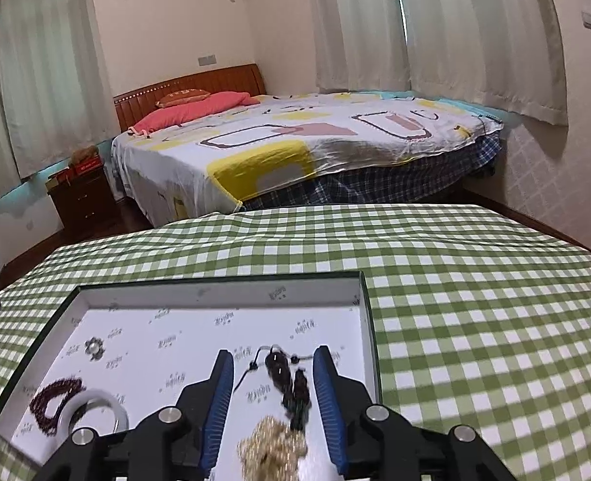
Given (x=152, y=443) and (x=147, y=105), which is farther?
(x=147, y=105)

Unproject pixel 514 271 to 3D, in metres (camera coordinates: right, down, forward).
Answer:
(0.258, 0.024, 0.279)

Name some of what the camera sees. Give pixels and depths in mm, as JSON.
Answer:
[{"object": "dark pendant", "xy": [290, 385], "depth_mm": 188}, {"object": "tray", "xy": [370, 336], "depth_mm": 193}]

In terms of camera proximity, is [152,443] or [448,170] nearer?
[152,443]

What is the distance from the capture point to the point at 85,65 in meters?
1.562

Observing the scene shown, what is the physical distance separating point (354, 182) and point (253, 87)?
238.9cm

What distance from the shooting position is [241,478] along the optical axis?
0.137 meters

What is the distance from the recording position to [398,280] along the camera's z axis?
0.288 meters

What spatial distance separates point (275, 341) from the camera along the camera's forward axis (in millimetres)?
236

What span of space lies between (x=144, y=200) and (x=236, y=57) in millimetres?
2014

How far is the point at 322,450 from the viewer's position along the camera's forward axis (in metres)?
0.150

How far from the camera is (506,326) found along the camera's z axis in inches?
8.47

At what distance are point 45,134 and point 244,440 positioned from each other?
2.519 m

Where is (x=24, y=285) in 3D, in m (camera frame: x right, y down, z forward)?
(-0.516, 0.062, 0.386)

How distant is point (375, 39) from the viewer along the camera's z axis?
4.696 feet

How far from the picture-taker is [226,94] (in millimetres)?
2068

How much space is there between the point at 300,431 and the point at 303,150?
20.72 inches
